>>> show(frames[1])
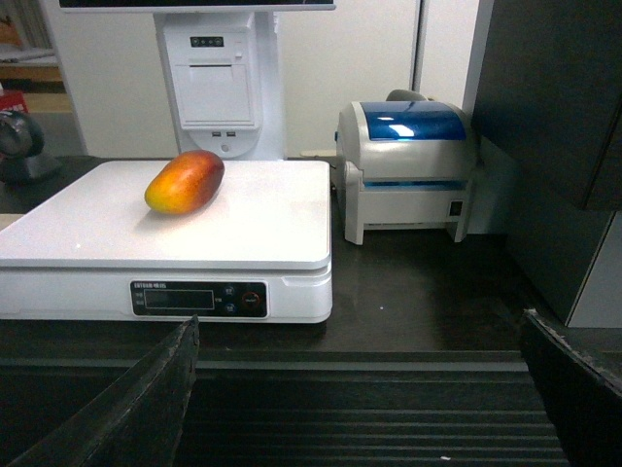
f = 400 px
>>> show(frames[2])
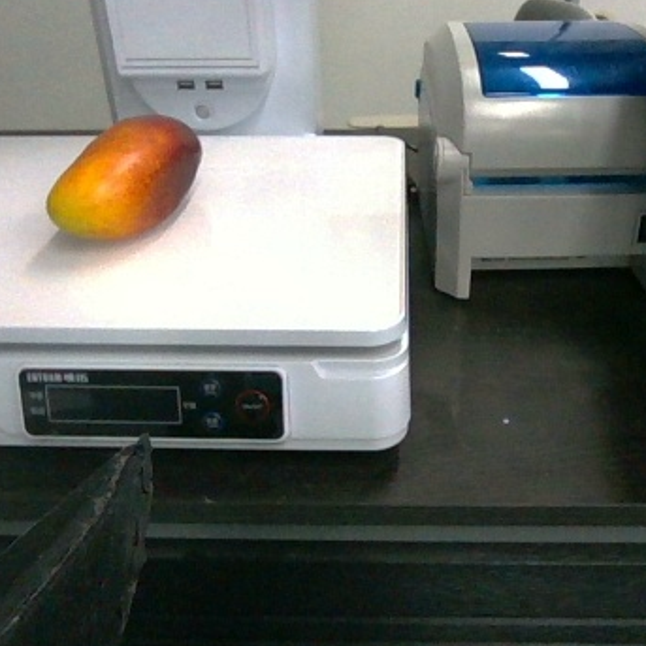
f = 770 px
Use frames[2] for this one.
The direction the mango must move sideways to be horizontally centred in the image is right.
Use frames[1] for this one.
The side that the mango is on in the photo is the left.
